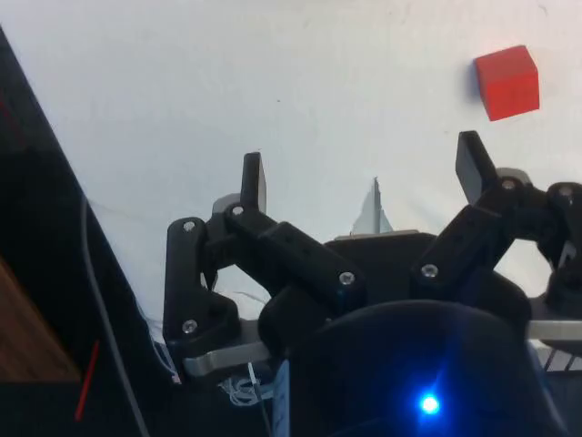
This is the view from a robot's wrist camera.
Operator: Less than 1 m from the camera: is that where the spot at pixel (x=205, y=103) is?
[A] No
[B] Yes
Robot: [B] Yes
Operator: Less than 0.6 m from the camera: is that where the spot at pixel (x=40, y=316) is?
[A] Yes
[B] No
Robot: [B] No
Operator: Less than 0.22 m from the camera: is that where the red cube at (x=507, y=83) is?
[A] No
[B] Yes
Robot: [A] No
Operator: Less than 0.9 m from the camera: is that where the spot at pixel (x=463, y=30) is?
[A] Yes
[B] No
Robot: [A] Yes
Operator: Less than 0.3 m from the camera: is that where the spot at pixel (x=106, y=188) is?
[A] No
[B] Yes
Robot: [A] No
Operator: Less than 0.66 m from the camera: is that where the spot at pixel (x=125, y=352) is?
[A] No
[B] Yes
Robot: [A] No
